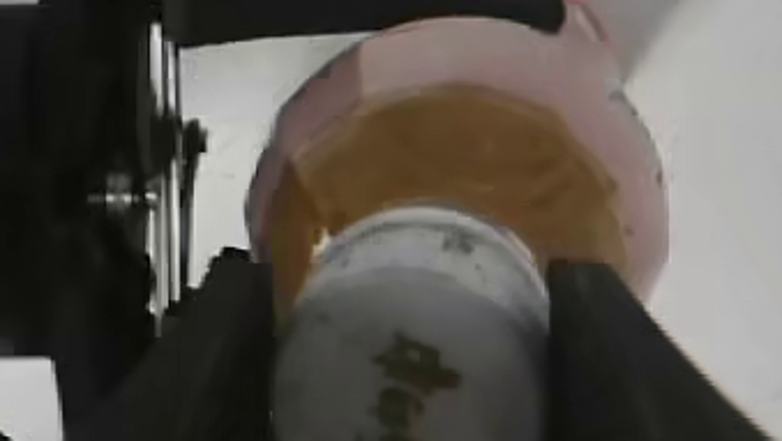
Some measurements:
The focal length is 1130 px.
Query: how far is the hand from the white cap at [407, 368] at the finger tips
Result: Approx. 0.7 in.
